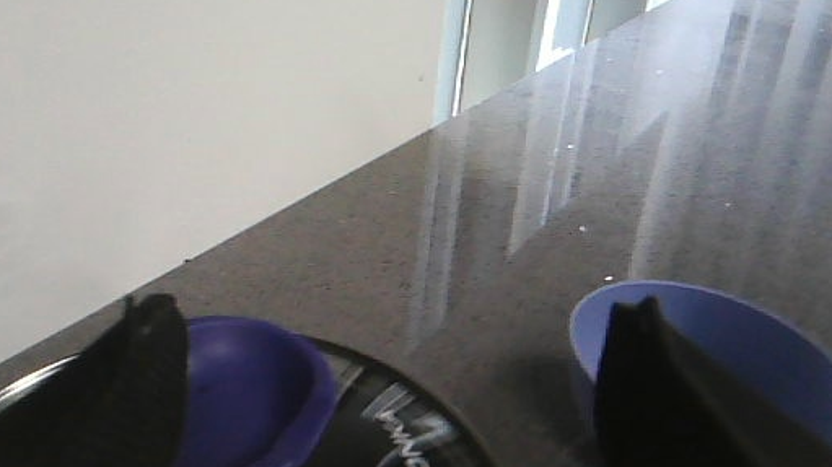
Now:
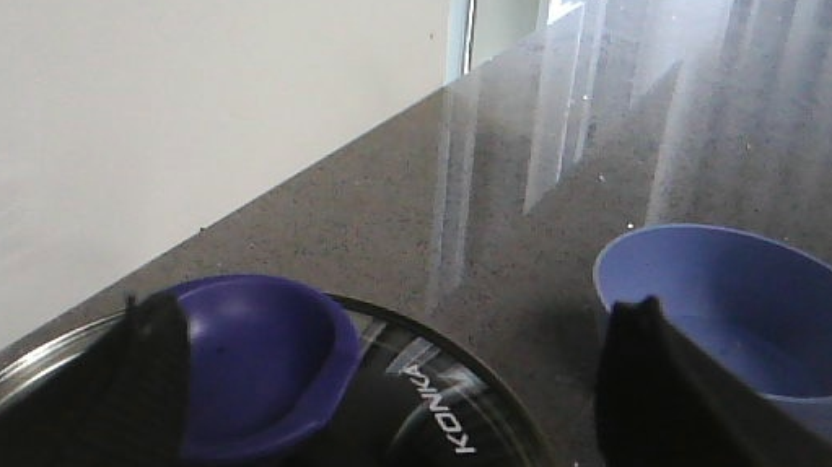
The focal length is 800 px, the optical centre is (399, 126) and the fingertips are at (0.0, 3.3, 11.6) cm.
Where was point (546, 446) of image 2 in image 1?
out of view
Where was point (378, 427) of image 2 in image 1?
out of view
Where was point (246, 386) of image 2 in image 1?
[227, 427]
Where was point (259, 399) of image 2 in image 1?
[239, 440]
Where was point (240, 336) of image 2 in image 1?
[222, 378]
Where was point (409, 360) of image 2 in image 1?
[385, 405]
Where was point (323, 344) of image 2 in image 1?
[301, 387]
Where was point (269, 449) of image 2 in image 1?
out of view
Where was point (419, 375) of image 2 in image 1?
[394, 420]
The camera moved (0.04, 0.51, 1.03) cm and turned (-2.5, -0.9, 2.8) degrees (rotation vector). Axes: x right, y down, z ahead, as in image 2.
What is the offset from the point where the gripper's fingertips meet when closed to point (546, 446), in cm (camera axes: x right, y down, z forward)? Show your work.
Same point in image 1: out of view, so can't triangulate
Estimated depth ≈ 22.2 cm
Right of the camera = (x - centre x) × depth / focal length = (546 - 399) × 22.2 / 800 = 4.1 cm
Down from the camera = (y - centre y) × depth / focal length = (446 - 126) × 22.2 / 800 = 8.9 cm
Offset = (right, down, depth) - fingertips = (4.1, 8.9, 22.2) - (0.0, 3.3, 11.6) = (4.1, 5.6, 10.6) cm
Between the fingers? no
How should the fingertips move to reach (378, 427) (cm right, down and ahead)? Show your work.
Same point in image 1: out of view, so can't triangulate
Estimated depth ≈ 21.8 cm
Right of the camera = (x - centre x) × depth / focal length = (378 - 399) × 21.8 / 800 = -0.6 cm
Down from the camera = (y - centre y) × depth / focal length = (427 - 126) × 21.8 / 800 = 8.2 cm
Offset = (right, down, depth) - fingertips = (-0.6, 8.2, 21.8) - (0.0, 3.3, 11.6) = (-0.6, 4.9, 10.2) cm
Between the fingers? no
